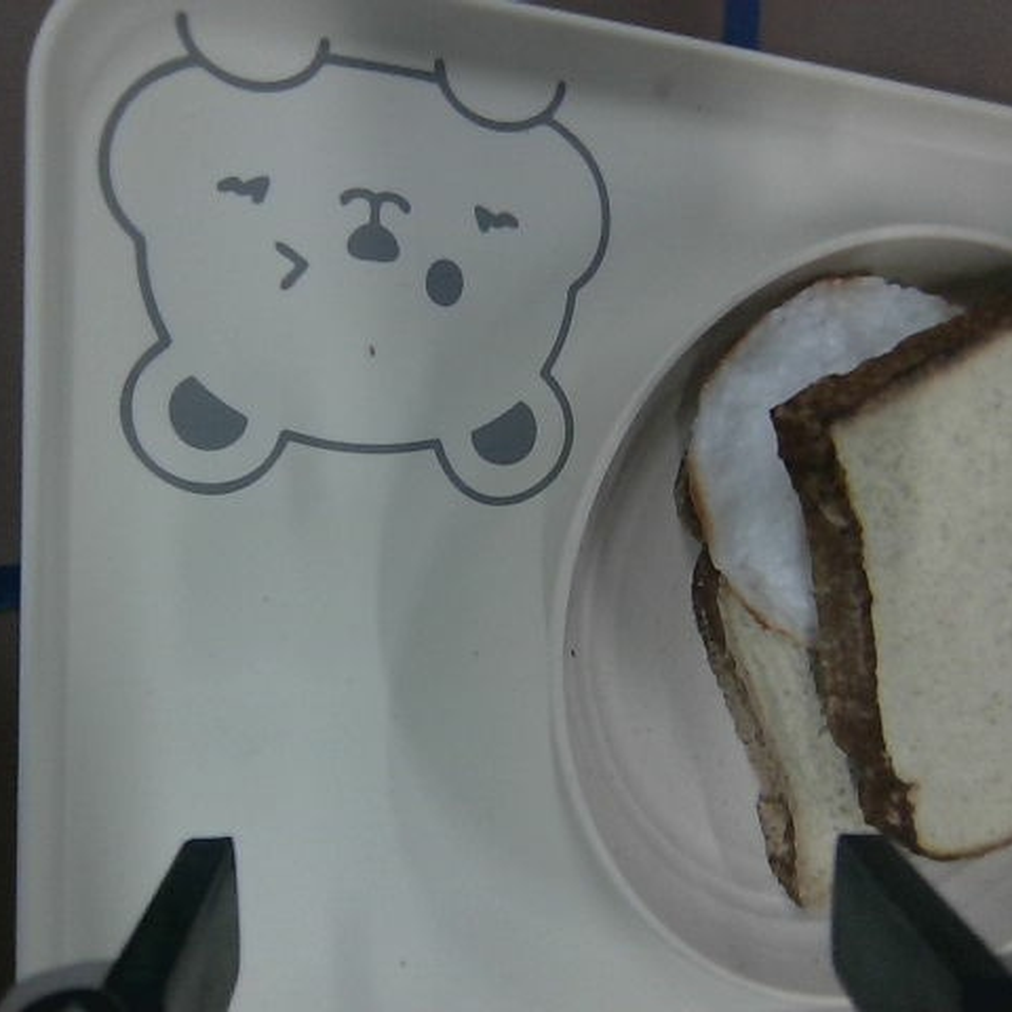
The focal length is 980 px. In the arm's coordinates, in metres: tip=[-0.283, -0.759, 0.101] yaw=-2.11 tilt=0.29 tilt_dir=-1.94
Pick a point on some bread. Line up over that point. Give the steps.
Bread: pixel (954, 464)
Spot straight below the gripper: (411, 730)
Offset right in the image: about 0.107 m
Offset up in the image: about 0.061 m
Image right, in the arm's axes = (cos(yaw), sin(yaw)) = (cos(-2.11), sin(-2.11)) = (-0.513, -0.858)
Image up, in the arm's axes = (-sin(yaw), cos(yaw)) = (0.858, -0.513)
Move = offset right * image right + offset up * image up = 0.107 * (-0.513, -0.858) + 0.061 * (0.858, -0.513) = (-0.003, -0.123) m
Goal = tip + move = (-0.283, -0.759) + (-0.003, -0.123) = (-0.286, -0.882) m
Distance to move = sqrt((-0.003)^2 + (-0.123)^2) = 0.123 m
Lined up before the move (within 0.02 m)? 0.123 >= 0.02, so no
